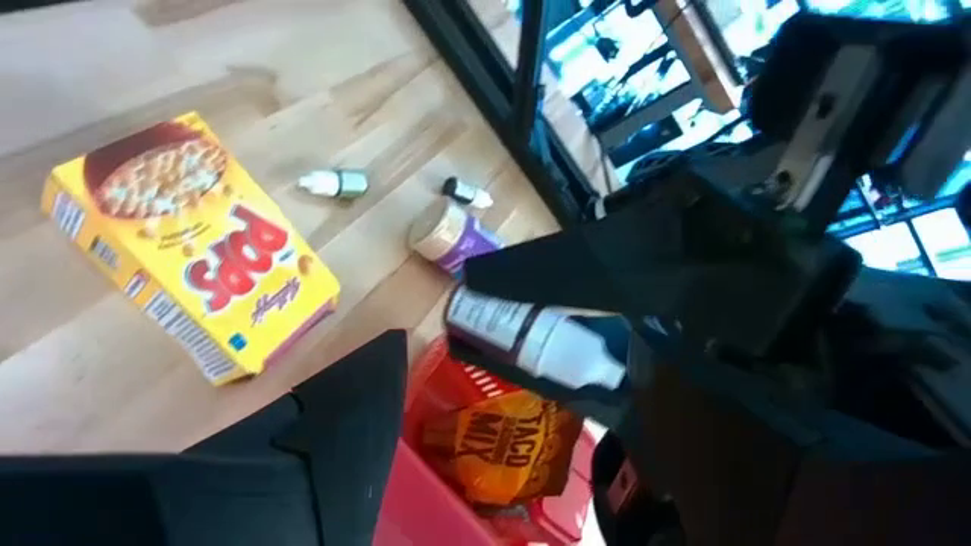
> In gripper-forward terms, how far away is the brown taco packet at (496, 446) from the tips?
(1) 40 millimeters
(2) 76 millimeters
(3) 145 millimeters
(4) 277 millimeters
3
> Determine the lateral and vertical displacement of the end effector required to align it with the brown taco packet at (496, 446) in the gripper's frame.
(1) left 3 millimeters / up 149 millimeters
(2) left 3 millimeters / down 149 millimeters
2
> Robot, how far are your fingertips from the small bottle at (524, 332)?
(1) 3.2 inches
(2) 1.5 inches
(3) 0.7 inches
3
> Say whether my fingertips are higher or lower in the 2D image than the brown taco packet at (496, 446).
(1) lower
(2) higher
2
